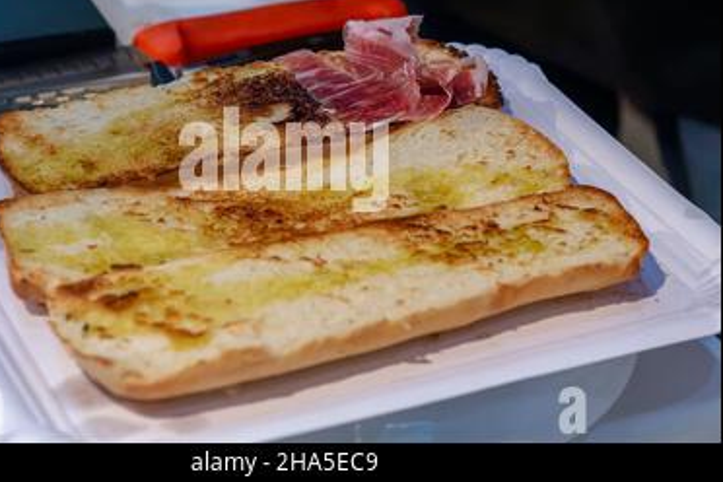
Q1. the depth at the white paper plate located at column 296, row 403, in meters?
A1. about 0.700 meters

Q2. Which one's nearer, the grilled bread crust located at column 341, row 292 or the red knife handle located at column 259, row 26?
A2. the grilled bread crust

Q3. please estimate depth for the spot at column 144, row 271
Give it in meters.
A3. about 0.731 meters

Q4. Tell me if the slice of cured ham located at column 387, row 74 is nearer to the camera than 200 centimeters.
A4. yes

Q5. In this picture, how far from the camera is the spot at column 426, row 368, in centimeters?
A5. about 71.7 centimeters

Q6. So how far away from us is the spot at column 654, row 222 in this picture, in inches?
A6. about 31.3 inches

